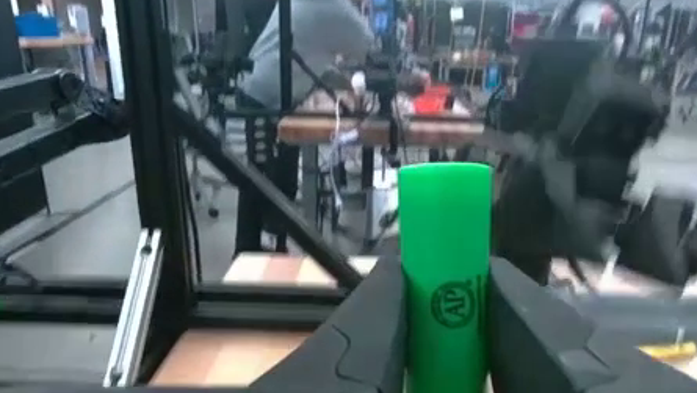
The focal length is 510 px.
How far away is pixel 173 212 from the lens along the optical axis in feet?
1.57

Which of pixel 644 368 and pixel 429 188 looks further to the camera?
pixel 429 188

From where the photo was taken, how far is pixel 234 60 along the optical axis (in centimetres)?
177.5

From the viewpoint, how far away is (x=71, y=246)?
2.42 metres

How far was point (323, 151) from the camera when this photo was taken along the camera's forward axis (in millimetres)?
1675

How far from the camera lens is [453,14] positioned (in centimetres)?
336.9

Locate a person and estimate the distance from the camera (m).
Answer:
(307, 24), 1.770 m

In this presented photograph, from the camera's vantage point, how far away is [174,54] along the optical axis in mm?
447

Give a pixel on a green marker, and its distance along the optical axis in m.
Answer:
(447, 317), 0.092 m

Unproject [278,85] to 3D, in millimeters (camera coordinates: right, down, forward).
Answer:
(-236, -378, 1762)

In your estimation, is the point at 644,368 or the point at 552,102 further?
the point at 552,102

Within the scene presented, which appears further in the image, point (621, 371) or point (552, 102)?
point (552, 102)

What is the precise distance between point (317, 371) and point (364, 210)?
2.50m

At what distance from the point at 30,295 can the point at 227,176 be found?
254mm

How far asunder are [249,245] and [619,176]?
59.10 inches

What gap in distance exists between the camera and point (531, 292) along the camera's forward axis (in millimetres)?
83

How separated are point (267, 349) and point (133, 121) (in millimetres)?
240

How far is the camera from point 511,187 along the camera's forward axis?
332mm

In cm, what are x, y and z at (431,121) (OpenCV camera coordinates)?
(27.7, -24.9, 167.7)
